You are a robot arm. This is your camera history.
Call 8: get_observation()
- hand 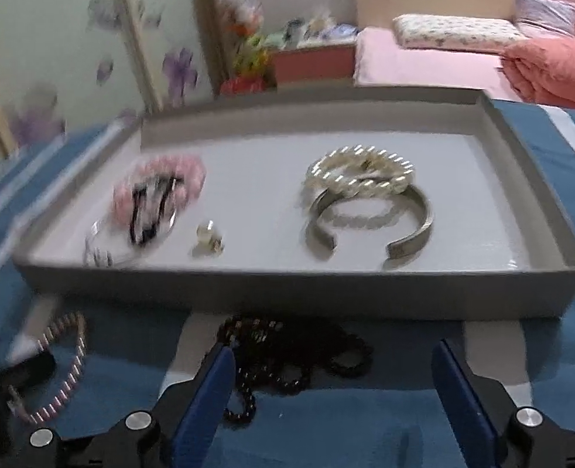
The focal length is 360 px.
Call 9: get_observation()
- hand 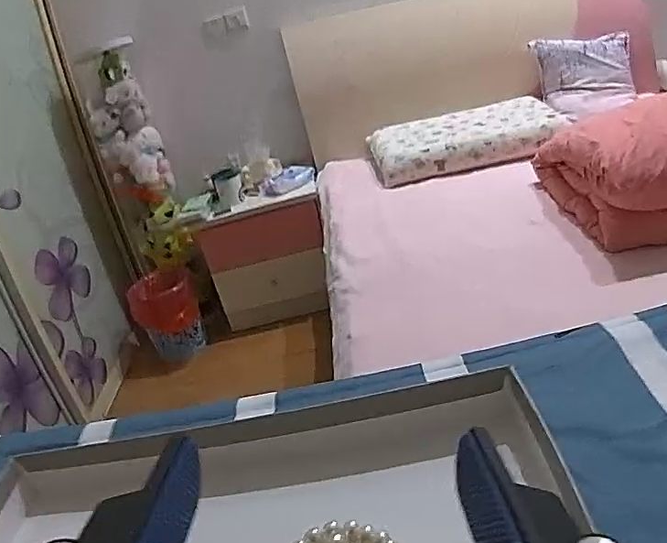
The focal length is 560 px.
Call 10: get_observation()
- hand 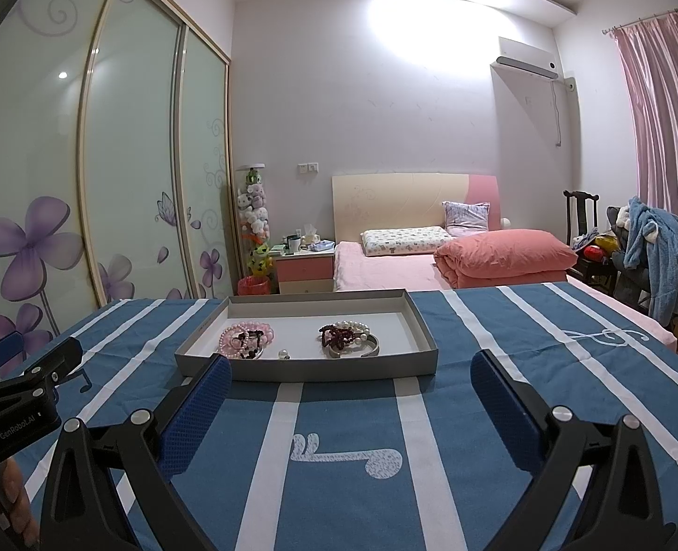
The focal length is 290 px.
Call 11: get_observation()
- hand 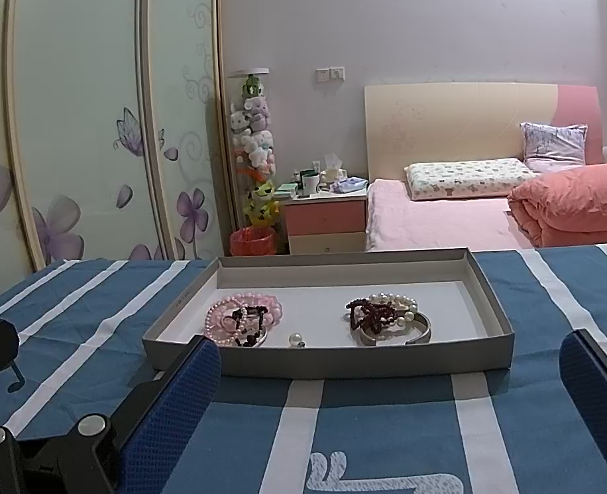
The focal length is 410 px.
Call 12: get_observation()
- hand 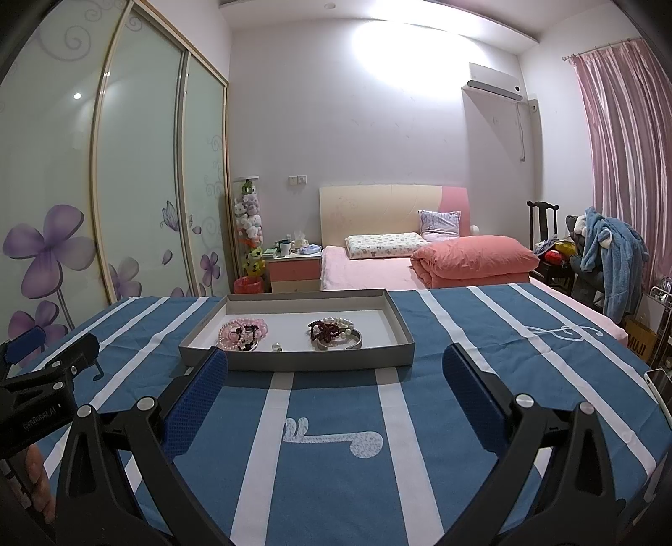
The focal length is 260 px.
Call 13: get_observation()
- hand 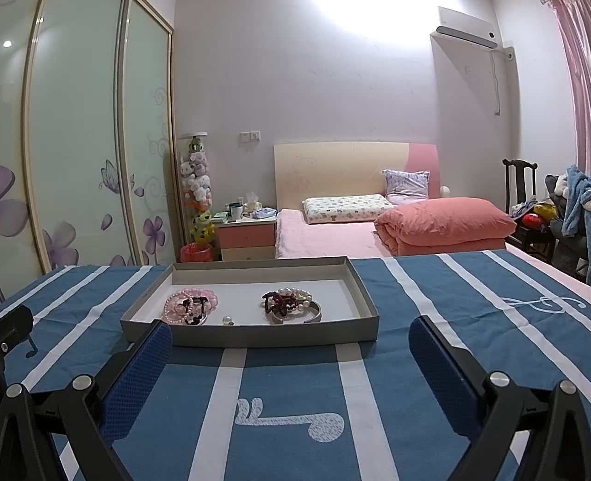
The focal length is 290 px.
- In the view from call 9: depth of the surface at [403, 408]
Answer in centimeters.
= 30.7
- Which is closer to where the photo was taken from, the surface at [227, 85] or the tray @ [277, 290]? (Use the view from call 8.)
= tray @ [277, 290]
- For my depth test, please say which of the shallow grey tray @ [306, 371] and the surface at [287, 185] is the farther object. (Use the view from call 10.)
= surface at [287, 185]
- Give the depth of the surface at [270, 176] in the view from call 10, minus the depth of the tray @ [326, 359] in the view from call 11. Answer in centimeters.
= 199.8
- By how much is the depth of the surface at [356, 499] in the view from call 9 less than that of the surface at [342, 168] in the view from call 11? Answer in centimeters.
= 213.7
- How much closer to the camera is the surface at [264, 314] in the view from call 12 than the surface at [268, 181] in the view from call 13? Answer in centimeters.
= 191.0
